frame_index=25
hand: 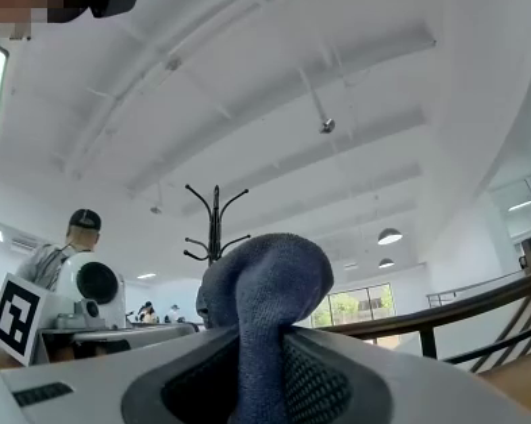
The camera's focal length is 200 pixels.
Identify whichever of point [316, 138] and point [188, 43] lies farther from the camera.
Point [316, 138].

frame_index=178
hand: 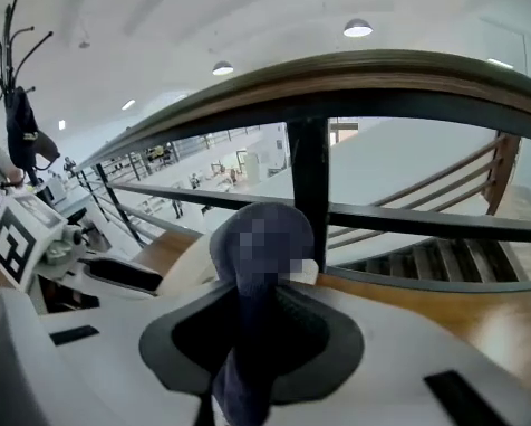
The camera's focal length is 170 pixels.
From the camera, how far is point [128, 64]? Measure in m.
3.30 metres.

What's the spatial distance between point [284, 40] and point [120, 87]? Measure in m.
6.55 metres.

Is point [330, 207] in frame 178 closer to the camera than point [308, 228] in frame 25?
Yes.

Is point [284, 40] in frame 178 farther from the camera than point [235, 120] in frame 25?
Yes.

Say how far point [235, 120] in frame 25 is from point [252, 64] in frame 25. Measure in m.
1.04 metres.

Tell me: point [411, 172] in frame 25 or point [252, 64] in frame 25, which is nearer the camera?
Point [252, 64] in frame 25.

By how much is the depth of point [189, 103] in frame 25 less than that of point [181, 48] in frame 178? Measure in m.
0.59 metres.

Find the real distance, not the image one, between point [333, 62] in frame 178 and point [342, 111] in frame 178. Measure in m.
0.06 metres.

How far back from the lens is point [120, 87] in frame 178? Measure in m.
4.07 metres.

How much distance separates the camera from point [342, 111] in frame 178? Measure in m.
0.18 metres.

